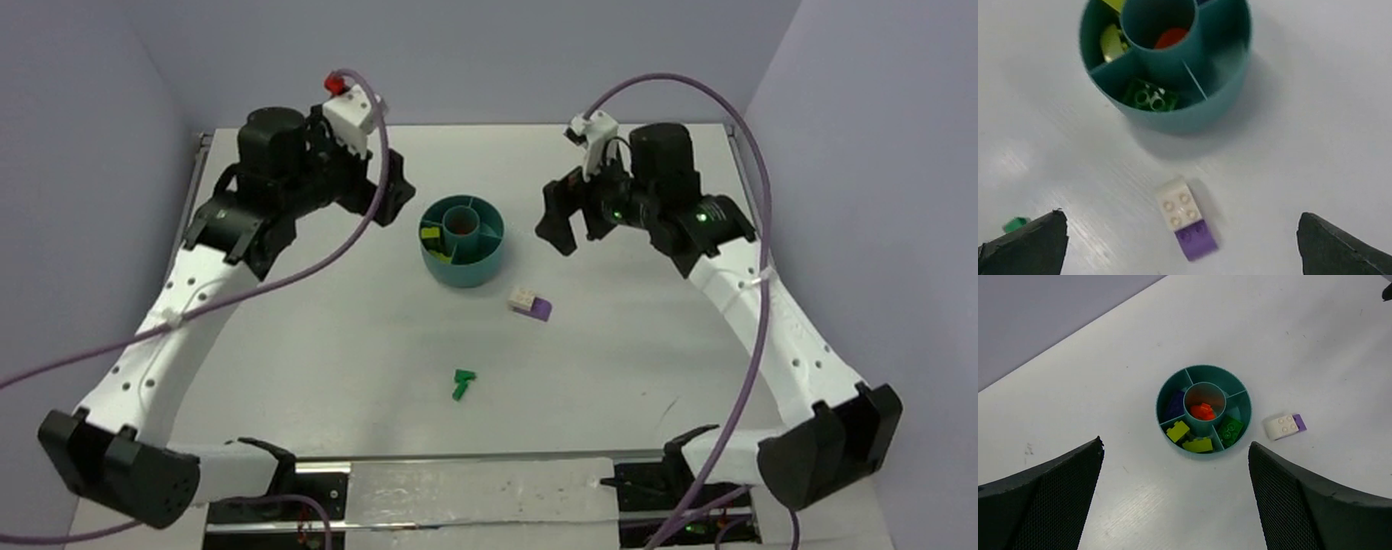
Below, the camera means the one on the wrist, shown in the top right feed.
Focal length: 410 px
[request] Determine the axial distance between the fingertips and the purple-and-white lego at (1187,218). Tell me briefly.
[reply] Still 12.3 cm.
